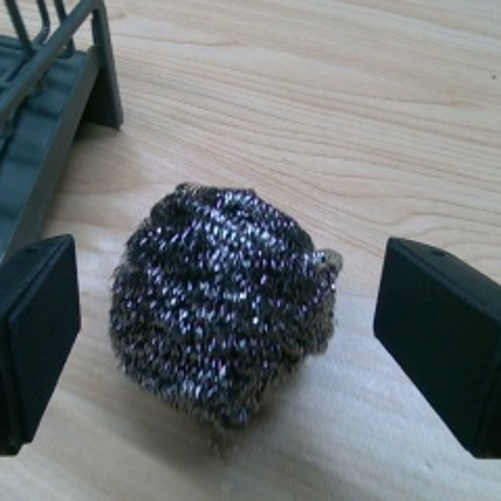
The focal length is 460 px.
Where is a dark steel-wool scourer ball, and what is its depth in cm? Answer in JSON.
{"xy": [224, 299], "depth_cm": 10.7}
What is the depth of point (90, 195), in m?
0.178
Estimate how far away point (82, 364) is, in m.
0.143
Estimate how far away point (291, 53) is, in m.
0.220
